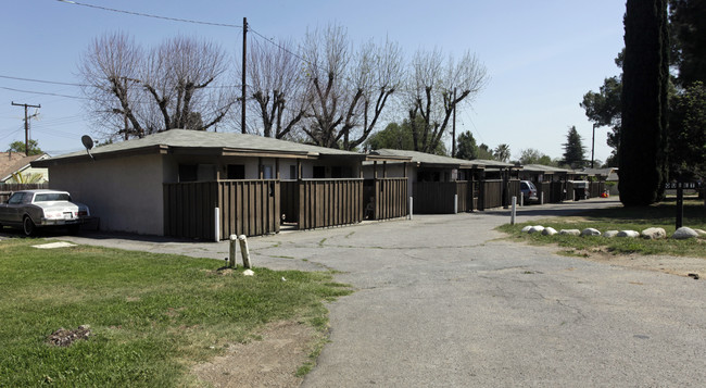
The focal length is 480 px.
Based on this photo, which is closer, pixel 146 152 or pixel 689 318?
pixel 689 318

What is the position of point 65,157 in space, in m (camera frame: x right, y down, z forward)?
(-11.93, -1.53, 20.06)

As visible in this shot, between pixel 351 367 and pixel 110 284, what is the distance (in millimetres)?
5153

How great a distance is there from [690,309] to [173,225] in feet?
46.5

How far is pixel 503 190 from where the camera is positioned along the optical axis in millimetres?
32844

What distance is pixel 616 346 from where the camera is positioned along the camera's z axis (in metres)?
4.98

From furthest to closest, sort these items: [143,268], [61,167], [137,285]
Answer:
[61,167]
[143,268]
[137,285]

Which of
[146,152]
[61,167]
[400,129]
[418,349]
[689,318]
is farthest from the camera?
[400,129]

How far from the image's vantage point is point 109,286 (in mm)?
7699

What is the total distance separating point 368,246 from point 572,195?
36946 millimetres

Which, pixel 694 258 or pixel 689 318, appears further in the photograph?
pixel 694 258

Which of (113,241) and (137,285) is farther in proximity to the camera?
(113,241)

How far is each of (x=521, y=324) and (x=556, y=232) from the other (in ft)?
33.0

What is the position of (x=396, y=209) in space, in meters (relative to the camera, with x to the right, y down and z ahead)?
(2.10, 0.73, 23.08)

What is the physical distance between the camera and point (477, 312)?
6.44 meters

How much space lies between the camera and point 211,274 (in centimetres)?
879

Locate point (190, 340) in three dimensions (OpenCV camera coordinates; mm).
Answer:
(-1729, 1562, 5145)

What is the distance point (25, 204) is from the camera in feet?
55.1

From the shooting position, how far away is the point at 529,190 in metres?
35.8

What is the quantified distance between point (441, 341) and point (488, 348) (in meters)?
0.50

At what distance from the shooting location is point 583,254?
444 inches

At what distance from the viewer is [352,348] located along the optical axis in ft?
16.8

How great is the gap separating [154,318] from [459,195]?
23844 mm
